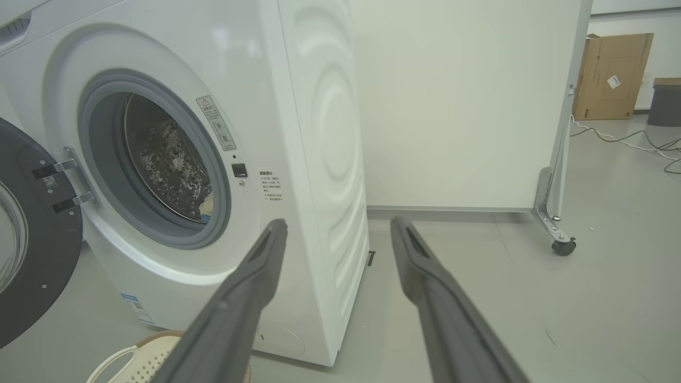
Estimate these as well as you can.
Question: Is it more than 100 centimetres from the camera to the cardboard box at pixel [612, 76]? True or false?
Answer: True.

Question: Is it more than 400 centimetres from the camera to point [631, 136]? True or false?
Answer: False.

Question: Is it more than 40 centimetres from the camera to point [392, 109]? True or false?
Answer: True.

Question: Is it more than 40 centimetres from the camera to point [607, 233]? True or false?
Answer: True.

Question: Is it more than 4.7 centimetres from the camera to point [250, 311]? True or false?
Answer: True.

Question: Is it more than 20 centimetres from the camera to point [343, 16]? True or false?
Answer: True.

